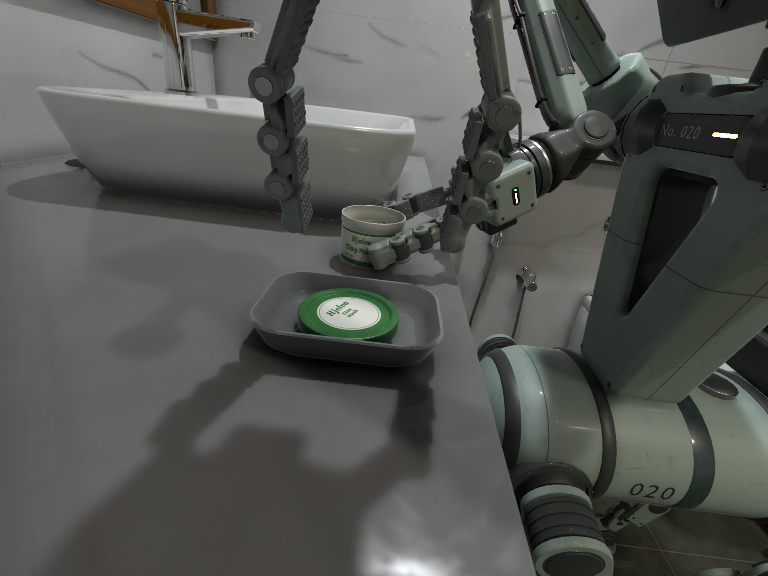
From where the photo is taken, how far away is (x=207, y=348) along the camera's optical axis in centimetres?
23.6

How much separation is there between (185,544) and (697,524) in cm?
147.1

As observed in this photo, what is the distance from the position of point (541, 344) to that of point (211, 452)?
147.5cm

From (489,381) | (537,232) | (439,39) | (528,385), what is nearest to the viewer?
(528,385)

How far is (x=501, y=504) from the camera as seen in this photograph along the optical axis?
16.2 centimetres

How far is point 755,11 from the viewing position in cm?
35.6

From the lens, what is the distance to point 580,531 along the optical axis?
1.470 feet

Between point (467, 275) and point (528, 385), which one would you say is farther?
point (467, 275)

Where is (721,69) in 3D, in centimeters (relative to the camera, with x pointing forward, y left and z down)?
(119.7, -107.5, -69.6)

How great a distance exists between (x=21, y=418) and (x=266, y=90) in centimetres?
18.9

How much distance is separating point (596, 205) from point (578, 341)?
48.4 centimetres

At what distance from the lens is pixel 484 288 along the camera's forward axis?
54.15 inches

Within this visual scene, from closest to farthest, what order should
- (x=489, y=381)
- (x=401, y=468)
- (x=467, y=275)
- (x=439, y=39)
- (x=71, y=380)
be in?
(x=401, y=468) → (x=71, y=380) → (x=489, y=381) → (x=439, y=39) → (x=467, y=275)

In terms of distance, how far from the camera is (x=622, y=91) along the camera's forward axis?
22.28 inches

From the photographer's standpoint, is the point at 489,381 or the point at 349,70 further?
the point at 349,70

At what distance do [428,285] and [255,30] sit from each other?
1.876 ft

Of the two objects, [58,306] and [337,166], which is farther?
[337,166]

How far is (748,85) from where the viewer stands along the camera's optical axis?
392 millimetres

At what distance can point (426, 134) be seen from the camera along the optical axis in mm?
1199

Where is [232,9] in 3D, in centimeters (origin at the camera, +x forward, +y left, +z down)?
(108.5, 43.8, -80.4)

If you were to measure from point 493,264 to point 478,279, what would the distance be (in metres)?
0.076

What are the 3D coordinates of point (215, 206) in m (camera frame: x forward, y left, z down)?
(0.505, 0.226, -0.110)

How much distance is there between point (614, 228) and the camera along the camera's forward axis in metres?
0.579
